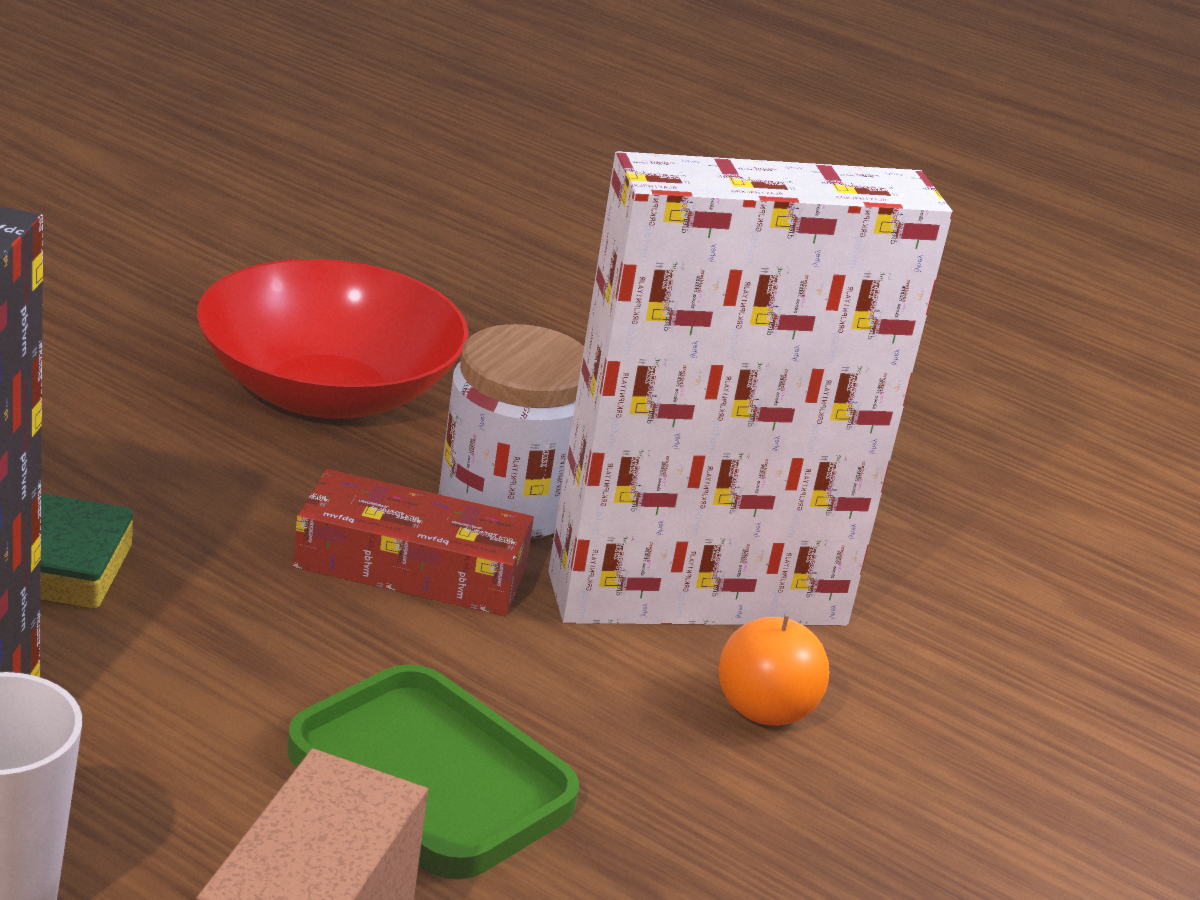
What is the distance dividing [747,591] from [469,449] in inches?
7.44

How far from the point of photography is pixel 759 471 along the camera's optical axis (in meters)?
1.176

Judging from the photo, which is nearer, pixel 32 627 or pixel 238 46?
pixel 32 627

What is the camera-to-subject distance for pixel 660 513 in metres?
1.179

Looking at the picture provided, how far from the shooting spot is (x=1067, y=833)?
3.642ft

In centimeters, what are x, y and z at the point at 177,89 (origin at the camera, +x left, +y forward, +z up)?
(37.4, 181.8, 31.9)

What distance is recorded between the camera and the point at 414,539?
3.918ft

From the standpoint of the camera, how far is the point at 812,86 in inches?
81.21

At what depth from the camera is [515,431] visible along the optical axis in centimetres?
122.9

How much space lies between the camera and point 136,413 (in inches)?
52.81

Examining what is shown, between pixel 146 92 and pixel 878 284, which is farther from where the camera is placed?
pixel 146 92

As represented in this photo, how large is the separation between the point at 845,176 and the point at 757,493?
0.621 feet

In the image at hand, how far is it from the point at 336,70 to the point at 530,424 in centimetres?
79.1

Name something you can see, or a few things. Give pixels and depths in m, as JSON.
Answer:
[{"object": "jar", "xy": [512, 421], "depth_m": 1.226}]

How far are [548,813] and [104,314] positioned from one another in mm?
591

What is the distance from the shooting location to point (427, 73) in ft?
6.364

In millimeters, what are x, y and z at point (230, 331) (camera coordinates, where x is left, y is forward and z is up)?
(252, 1401, 81)

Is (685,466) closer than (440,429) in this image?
Yes
